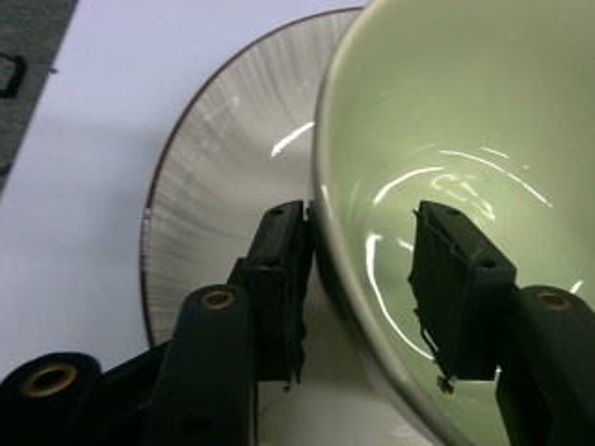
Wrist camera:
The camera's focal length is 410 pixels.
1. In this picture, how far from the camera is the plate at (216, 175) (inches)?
5in
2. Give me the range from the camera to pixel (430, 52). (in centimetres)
11cm
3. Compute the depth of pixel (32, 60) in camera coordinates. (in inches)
34in
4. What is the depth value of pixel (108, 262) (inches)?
5in
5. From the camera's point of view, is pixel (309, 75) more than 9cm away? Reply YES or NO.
YES
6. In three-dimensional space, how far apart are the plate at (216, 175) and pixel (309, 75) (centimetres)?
5cm
